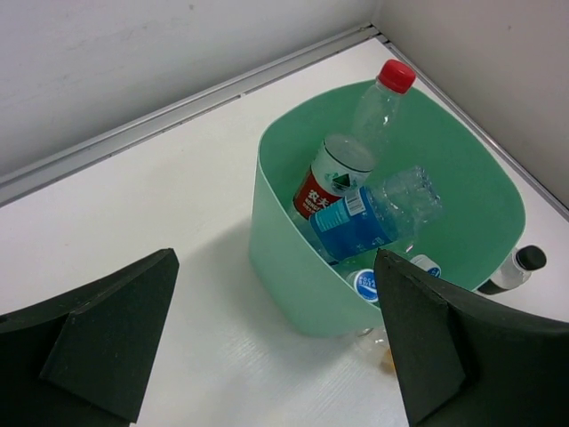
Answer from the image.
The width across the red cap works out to 3.0cm.
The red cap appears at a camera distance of 30.7cm.
